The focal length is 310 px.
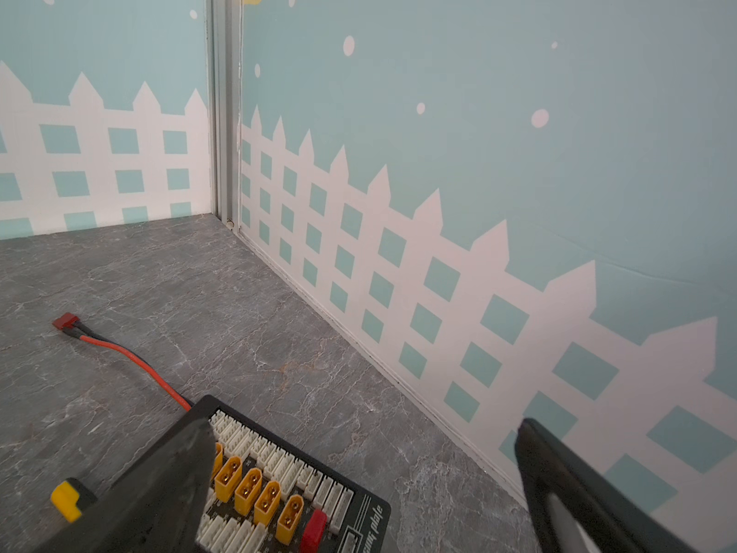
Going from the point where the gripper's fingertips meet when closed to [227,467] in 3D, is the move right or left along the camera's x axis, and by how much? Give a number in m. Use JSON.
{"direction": "left", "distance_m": 0.084}

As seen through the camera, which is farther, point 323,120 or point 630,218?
point 323,120

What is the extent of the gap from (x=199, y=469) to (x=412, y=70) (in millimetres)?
276

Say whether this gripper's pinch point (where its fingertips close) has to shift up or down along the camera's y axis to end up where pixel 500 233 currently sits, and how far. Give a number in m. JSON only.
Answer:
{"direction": "up", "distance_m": 0.081}

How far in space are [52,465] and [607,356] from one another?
0.368m

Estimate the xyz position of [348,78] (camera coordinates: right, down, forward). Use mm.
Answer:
(-20, -175, 289)

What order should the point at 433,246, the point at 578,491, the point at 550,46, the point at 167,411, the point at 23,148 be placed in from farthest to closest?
the point at 23,148 > the point at 433,246 > the point at 167,411 > the point at 550,46 > the point at 578,491

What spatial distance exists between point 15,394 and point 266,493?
0.609 feet

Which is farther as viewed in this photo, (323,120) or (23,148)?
(23,148)

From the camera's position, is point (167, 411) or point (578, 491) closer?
point (578, 491)

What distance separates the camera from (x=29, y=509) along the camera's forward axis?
16.4 centimetres

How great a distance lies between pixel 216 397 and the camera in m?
0.240

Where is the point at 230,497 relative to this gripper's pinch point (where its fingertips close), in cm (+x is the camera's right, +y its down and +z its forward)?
(-8.0, 7.0, 8.4)

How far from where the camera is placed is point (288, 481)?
19.4 cm

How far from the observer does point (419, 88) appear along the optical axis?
250 millimetres

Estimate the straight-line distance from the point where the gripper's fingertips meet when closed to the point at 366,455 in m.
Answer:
0.156

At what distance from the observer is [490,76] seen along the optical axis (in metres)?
0.217

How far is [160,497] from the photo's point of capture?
2.49 inches

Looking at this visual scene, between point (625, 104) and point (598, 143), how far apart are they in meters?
0.022

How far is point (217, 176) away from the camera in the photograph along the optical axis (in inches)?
19.08

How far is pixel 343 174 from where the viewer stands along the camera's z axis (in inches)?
12.98

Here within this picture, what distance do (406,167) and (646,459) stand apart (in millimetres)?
284

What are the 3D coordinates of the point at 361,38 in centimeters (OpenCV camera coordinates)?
(-0.6, -19.6, 26.9)

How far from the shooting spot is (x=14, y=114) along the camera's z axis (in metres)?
0.330

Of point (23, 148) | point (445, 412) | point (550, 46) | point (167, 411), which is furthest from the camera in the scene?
point (23, 148)

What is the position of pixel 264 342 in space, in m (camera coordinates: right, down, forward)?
(-0.100, 0.059, 0.297)

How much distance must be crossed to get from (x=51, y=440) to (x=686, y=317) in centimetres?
40.3
